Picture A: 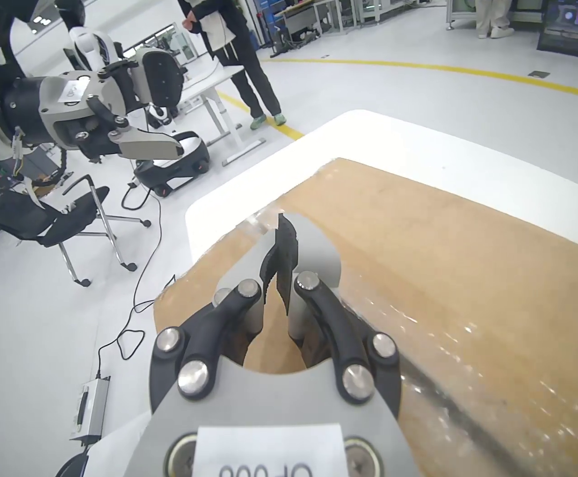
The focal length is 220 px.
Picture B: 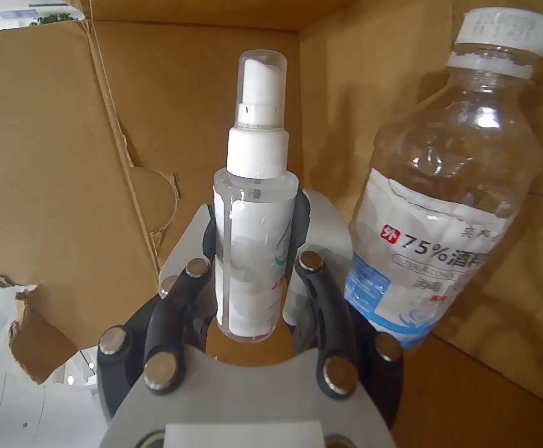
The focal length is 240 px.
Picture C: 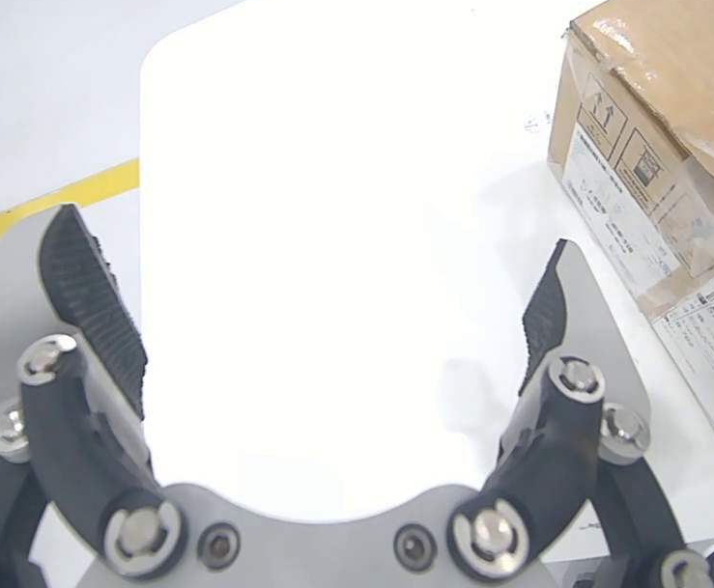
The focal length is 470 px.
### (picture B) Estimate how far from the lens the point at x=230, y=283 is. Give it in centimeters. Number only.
12.2

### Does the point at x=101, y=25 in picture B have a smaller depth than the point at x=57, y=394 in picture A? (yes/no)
yes

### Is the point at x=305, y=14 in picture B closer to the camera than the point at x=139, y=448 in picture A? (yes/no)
no

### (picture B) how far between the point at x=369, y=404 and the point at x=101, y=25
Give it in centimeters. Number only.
20.5

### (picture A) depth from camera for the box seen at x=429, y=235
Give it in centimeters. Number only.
14.3

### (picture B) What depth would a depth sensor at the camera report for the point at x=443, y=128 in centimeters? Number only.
9.1

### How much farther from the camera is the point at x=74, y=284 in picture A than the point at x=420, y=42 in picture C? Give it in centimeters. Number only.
116.8

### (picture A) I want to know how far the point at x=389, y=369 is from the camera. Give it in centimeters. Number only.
6.5

